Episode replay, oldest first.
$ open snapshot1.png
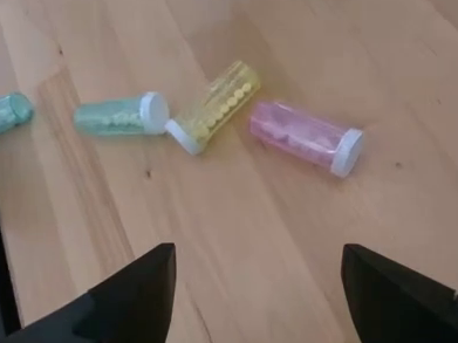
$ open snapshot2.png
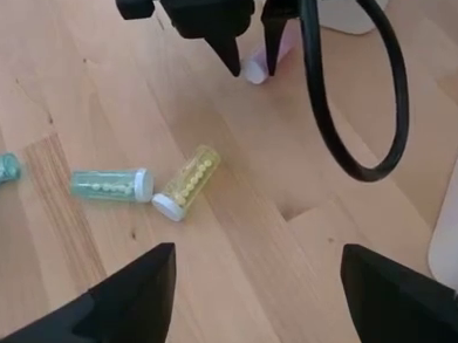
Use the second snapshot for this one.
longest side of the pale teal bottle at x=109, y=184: 2.6 inches.
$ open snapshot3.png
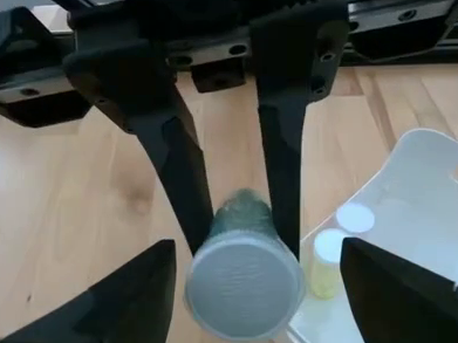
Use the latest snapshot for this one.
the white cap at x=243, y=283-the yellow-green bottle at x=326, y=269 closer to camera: The white cap.
